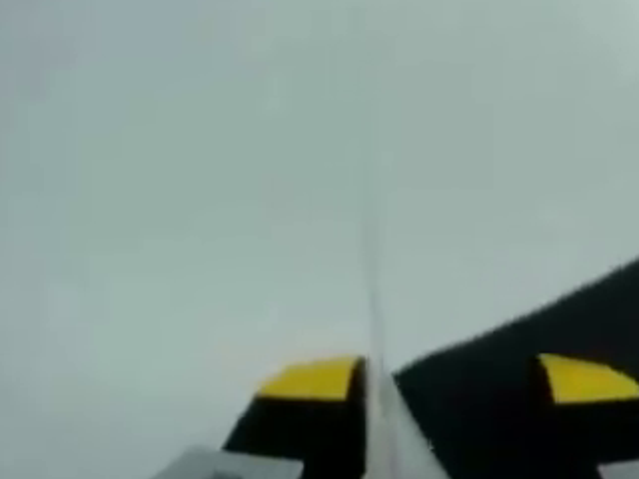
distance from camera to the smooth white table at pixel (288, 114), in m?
Around 0.191 m.
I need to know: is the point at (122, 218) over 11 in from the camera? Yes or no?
No.
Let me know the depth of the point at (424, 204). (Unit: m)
Around 0.160 m.
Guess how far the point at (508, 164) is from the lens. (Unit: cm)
Around 16.8 cm.
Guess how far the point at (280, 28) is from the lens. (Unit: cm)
Around 23.5 cm.
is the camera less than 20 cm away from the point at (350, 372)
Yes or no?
Yes.
